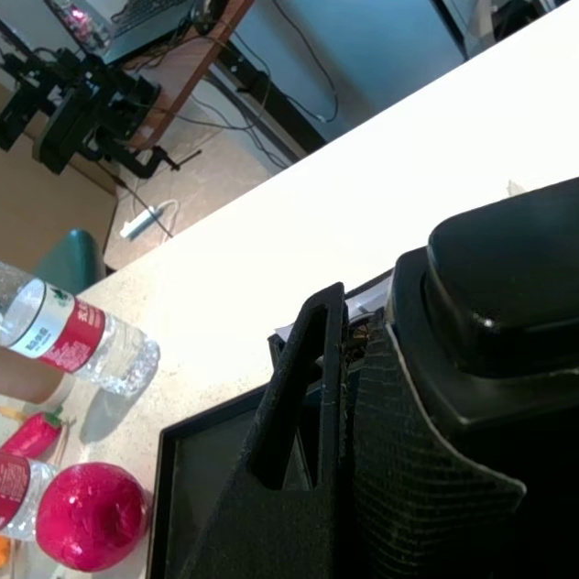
For the paper cup versus the red fruit at (90,516) in the camera frame, the vertical direction is up.
For horizontal centring in the image, the red fruit at (90,516) has to move to the right.
To be horizontally centred in the photo, the paper cup would need to move right.
